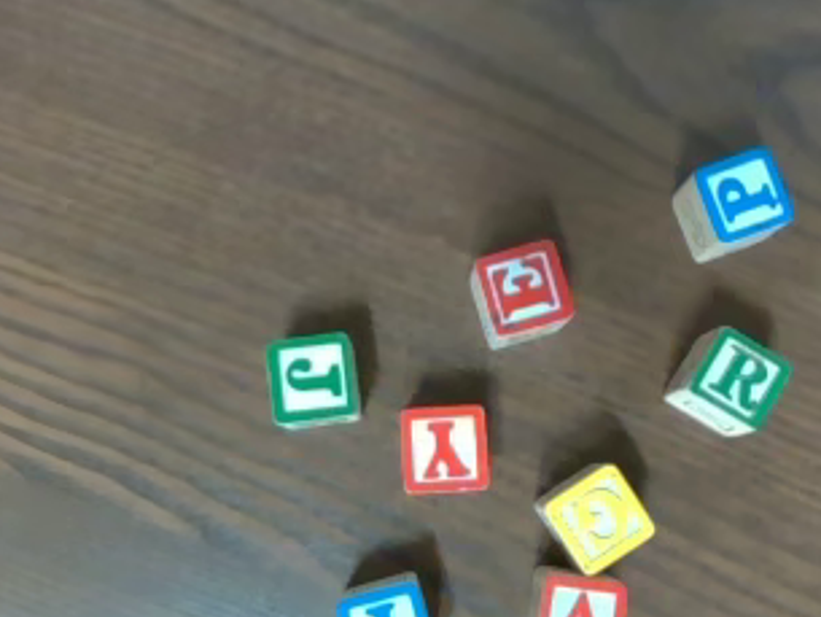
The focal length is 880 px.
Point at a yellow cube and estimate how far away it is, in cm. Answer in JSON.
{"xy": [593, 515], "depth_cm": 31.1}
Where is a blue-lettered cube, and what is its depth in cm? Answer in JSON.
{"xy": [386, 612], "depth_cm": 30.9}
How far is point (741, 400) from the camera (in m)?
0.32
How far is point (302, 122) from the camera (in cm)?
34.9
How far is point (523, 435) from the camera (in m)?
0.34
